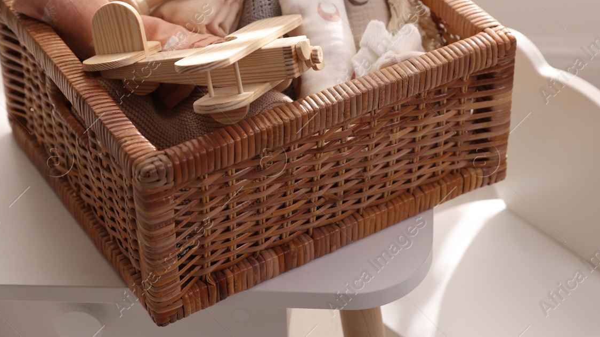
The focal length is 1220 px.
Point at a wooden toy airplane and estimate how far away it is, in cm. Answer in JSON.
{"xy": [205, 64], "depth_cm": 97.9}
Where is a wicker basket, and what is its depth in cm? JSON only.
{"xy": [264, 155], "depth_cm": 103.1}
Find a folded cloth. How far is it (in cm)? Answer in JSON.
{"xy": [80, 6], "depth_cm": 112.6}
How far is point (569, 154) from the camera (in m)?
1.343
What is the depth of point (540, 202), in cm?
139.0
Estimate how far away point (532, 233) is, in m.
1.396
